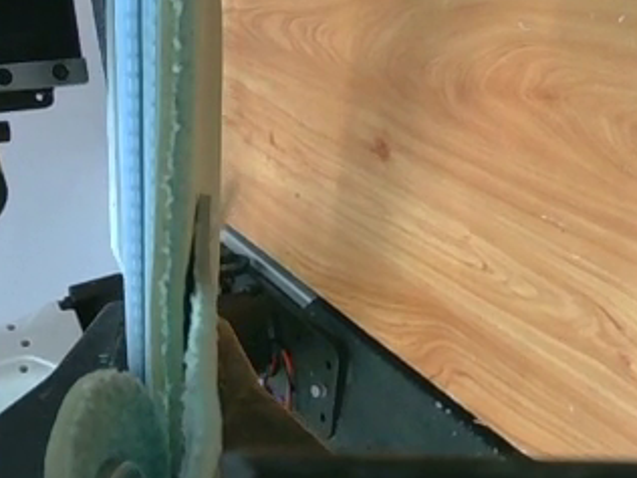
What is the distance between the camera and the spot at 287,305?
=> Approx. 61.0 cm.
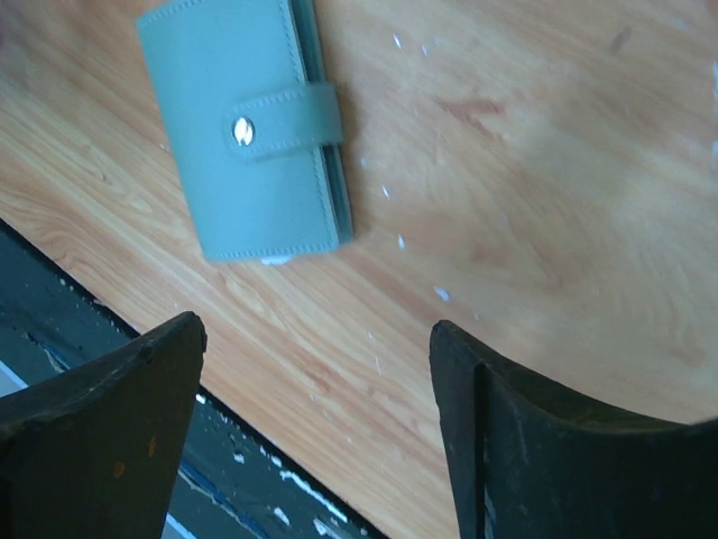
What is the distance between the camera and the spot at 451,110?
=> Approx. 17.1 cm.
